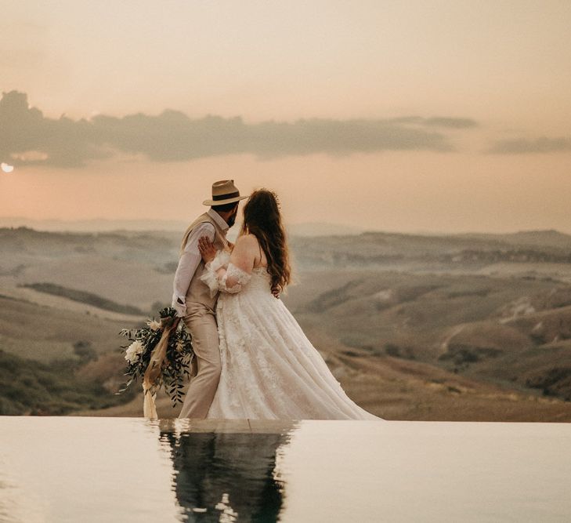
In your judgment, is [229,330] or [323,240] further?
[323,240]

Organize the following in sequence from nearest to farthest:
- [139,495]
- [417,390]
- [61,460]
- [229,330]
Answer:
1. [139,495]
2. [61,460]
3. [229,330]
4. [417,390]

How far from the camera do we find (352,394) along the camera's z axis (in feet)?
75.2

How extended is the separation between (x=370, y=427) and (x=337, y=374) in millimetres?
21697

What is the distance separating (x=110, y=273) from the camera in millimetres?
26641

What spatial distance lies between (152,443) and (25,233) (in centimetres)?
2309

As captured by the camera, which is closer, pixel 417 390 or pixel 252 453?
pixel 252 453

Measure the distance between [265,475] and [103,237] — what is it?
2404cm

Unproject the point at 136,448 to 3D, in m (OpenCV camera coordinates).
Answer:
(-0.46, 0.58, 3.16)

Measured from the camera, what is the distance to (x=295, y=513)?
2.31 meters

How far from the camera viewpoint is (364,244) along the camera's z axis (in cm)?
2545

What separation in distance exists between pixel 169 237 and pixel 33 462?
22110 mm

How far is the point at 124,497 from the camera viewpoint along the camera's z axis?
2.44m

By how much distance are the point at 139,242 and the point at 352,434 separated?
2229 cm

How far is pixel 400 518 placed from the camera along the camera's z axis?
230 cm

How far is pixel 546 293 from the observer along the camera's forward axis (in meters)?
26.5

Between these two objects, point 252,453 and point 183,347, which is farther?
point 183,347

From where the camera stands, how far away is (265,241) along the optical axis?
5.57m

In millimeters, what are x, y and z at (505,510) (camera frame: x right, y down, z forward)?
(520, 586, 2428)

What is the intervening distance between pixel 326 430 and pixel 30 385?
90.4 ft

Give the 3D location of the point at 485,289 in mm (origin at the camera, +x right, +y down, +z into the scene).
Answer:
(5036, 711, 25922)

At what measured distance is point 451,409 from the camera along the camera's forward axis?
1000 inches

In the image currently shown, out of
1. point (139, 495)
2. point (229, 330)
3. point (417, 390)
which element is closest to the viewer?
point (139, 495)
